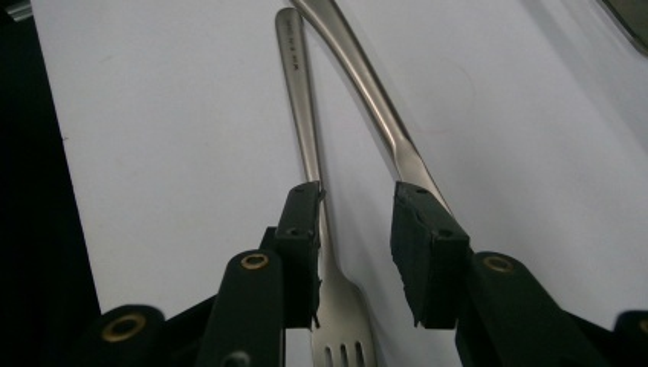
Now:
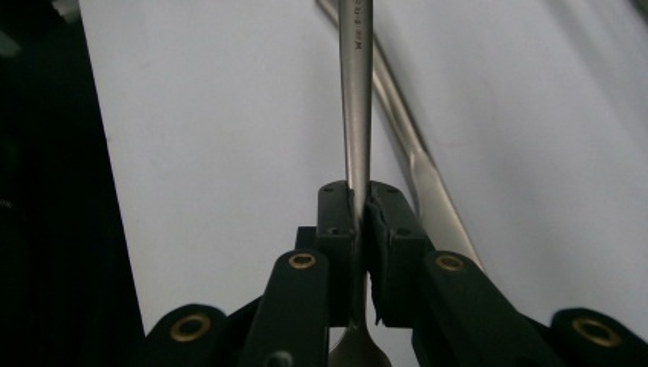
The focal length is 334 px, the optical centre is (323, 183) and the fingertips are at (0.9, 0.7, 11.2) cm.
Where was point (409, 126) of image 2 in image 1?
[389, 114]
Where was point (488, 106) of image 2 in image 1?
[466, 93]
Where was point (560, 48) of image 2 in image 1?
[532, 36]
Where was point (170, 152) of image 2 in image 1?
[135, 149]
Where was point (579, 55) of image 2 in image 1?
[551, 42]
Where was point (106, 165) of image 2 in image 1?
[62, 167]
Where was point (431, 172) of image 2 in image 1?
[415, 158]
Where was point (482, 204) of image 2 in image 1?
[467, 189]
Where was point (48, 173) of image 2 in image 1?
out of view
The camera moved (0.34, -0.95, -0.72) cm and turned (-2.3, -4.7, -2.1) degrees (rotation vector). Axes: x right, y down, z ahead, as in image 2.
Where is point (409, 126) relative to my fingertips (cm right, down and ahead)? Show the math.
In image 1: (389, 114)
Lens distortion: small
Corrected for the turn = (389, 114) rotated by (2.3, 4.7, 2.1) degrees = (422, 101)
Parallax in y = 101 - 126 = -25 px
Pixels from centre = 101 - 183 = -82 px
Depth = (focal length * move down - pixels from centre * move ahead) / parallax = (334 * (-0.95) - (-82) * (-0.72)) / (-25) = (-317.3 - 59.04) / (-25) = -376.34 / (-25) = 15.1 cm
Right of the camera = (x - centre x) * depth / focal length = (409 - 323) * 15.1 / 334 = 3.9 cm
Down from the camera = (y - centre y) * depth / focal length = (126 - 183) * 15.1 / 334 = -2.6 cm
From the fingertips = (right, down, depth) - fingertips = (3.9, -2.6, 15.1) - (0.9, 0.7, 11.2) = (3.0, -3.3, 3.9) cm
Is that point where the fingertips would close? no
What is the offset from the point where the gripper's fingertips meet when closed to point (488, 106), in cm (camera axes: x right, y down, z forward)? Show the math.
In image 1: (466, 93)
Lens distortion: small
Corrected for the turn = (466, 93) rotated by (2.3, 4.7, 2.1) degrees = (505, 81)
Parallax in y = 81 - 106 = -25 px
Pixels from centre = 81 - 183 = -102 px
Depth = (focal length * move down - pixels from centre * move ahead) / parallax = (334 * (-0.95) - (-102) * (-0.72)) / (-25) = (-317.3 - 73.44) / (-25) = -390.74 / (-25) = 15.6 cm
Right of the camera = (x - centre x) * depth / focal length = (488 - 323) * 15.6 / 334 = 7.7 cm
Down from the camera = (y - centre y) * depth / focal length = (106 - 183) * 15.6 / 334 = -3.6 cm
From the fingertips = (right, down, depth) - fingertips = (7.7, -3.6, 15.6) - (0.9, 0.7, 11.2) = (6.8, -4.3, 4.4) cm
Is that point where the fingertips would close? no
